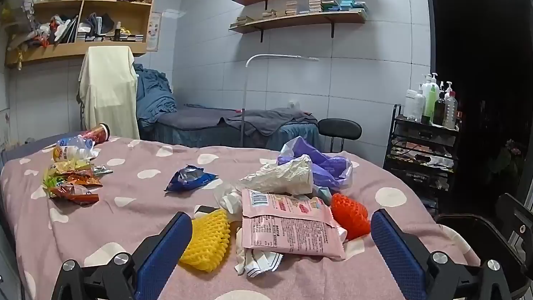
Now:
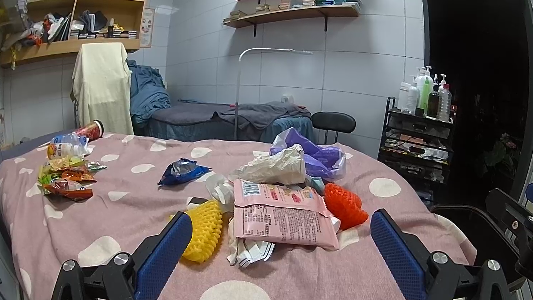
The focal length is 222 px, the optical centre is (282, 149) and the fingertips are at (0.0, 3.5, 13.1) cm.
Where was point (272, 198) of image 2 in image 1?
[280, 208]
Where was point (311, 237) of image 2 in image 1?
[318, 247]
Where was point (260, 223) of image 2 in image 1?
[268, 234]
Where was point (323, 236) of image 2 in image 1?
[330, 246]
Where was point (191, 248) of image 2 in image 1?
[199, 258]
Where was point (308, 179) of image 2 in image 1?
[316, 189]
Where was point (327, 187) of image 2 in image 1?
[334, 197]
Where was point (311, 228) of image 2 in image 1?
[318, 239]
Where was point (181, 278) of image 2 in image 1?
[188, 287]
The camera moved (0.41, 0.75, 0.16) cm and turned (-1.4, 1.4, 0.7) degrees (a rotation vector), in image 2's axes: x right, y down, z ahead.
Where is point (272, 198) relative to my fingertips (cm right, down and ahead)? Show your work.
In image 1: (280, 208)
Lens distortion: small
With the camera's turn undone = (280, 208) rotated by (1.4, -1.4, -0.7) degrees = (275, 202)
Shift in y = 202 - 198 = 4 px, too small to triangulate
Depth ≈ 27.7 cm
Right of the camera = (x - centre x) × depth / focal length = (272 - 282) × 27.7 / 222 = -1.2 cm
Down from the camera = (y - centre y) × depth / focal length = (198 - 149) × 27.7 / 222 = 6.1 cm
Offset = (right, down, depth) - fingertips = (-1.2, 6.1, 27.7) - (0.0, 3.5, 13.1) = (-1.2, 2.6, 14.6) cm
Between the fingers? no
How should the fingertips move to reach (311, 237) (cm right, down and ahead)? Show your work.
In image 1: (318, 247)
Lens distortion: small
With the camera's turn undone = (318, 247) rotated by (1.4, -1.4, -0.7) degrees = (313, 240)
Shift in y = 240 - 237 = 3 px, too small to triangulate
Depth ≈ 24.6 cm
Right of the camera ≈ 3.5 cm
Down from the camera ≈ 10.4 cm
Offset = (right, down, depth) - fingertips = (3.5, 10.4, 24.6) - (0.0, 3.5, 13.1) = (3.5, 6.9, 11.5) cm
Between the fingers? no
